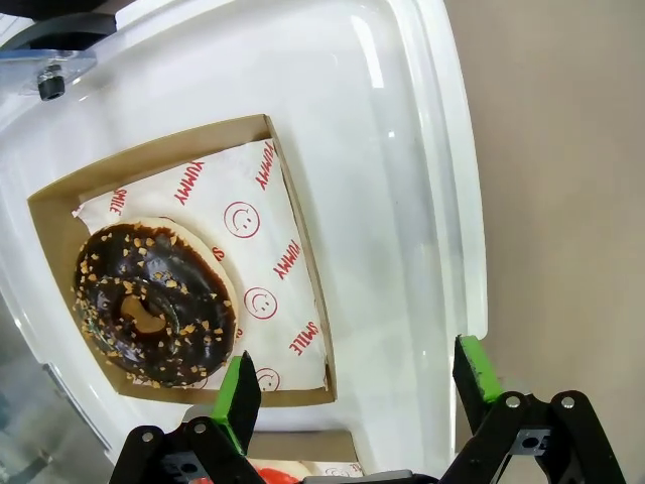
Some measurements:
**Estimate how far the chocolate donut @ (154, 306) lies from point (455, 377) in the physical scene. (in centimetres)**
14.3 centimetres

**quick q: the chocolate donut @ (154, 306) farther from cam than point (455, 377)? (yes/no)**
Yes

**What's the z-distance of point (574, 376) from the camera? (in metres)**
0.188 metres

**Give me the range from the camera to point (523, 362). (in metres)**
0.188 metres

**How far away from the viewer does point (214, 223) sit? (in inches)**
6.7 inches

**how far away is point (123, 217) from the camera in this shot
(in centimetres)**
17.5 centimetres

